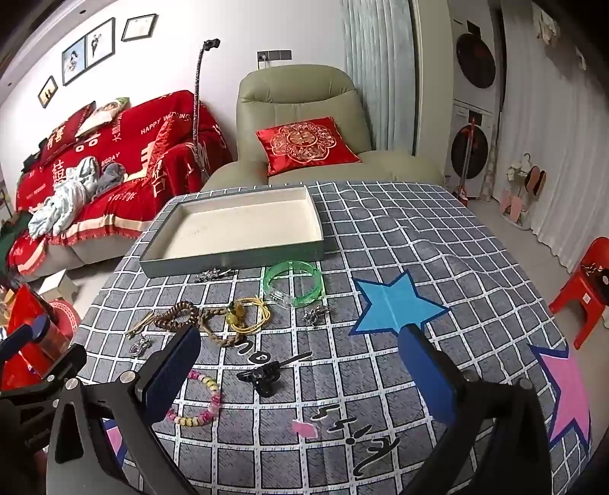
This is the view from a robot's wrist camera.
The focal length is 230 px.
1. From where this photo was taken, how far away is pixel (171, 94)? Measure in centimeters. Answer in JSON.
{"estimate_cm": 114.4}
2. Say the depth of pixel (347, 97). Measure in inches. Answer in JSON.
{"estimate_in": 45.0}
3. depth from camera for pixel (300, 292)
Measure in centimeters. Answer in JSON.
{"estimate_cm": 28.9}
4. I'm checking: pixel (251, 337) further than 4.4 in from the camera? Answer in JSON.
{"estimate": true}
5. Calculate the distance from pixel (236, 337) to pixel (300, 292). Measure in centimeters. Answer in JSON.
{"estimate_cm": 9.7}
